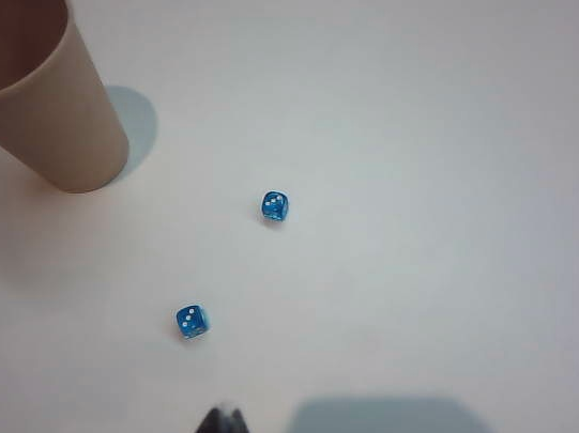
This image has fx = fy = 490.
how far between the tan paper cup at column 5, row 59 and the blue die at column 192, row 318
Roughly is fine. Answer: 7 in
